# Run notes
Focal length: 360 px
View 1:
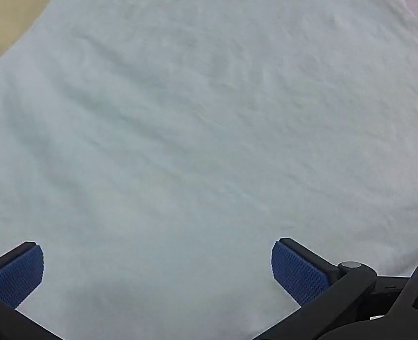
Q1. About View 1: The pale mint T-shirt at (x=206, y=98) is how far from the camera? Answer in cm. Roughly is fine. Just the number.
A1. 22

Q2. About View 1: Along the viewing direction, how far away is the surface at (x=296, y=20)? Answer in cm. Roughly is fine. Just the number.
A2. 26

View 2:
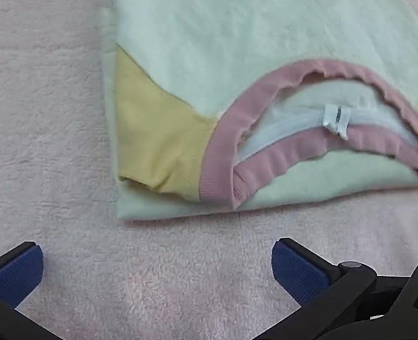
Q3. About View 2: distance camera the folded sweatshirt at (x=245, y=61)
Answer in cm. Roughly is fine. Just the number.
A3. 18

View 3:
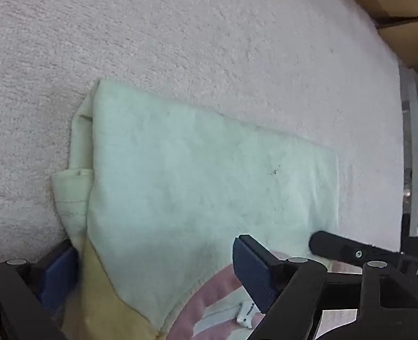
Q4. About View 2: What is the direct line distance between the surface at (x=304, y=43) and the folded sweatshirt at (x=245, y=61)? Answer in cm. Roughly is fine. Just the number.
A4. 4

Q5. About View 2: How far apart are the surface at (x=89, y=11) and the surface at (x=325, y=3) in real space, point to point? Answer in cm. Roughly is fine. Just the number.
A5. 15

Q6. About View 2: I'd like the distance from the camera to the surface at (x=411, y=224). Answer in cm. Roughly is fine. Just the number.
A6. 20

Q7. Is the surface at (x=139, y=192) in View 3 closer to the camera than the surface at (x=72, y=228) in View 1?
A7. yes

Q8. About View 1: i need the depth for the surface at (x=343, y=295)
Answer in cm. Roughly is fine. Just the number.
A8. 8

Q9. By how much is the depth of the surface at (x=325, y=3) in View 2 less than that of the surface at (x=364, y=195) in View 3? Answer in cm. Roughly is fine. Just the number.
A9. 17

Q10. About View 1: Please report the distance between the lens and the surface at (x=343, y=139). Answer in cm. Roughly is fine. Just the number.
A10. 21

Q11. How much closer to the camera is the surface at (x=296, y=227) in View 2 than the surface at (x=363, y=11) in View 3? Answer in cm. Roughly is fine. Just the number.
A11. 23

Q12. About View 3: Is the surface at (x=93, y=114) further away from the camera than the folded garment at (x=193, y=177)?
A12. no

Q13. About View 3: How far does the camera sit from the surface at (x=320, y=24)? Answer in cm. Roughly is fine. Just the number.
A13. 31

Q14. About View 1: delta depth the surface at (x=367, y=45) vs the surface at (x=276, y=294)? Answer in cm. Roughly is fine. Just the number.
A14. 8

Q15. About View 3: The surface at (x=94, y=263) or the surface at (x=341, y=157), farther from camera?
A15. surface at (x=341, y=157)

